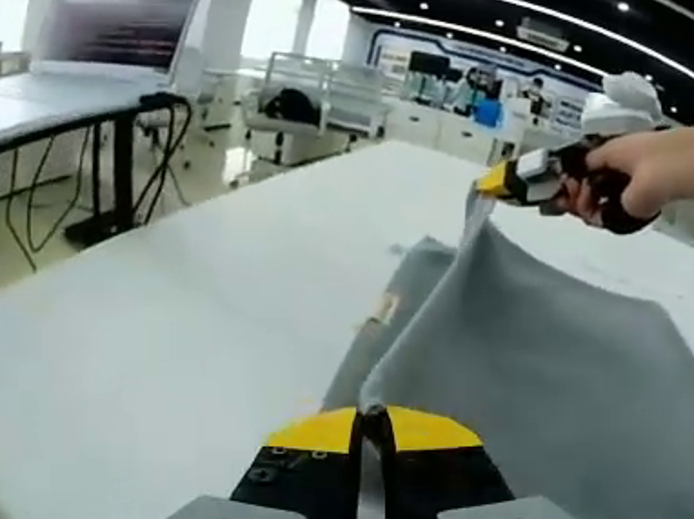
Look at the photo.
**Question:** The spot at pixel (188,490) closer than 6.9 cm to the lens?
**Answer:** no

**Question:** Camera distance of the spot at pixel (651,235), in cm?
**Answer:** ~82.9 cm

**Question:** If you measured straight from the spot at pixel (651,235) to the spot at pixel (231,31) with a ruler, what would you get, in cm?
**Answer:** ~450.5 cm

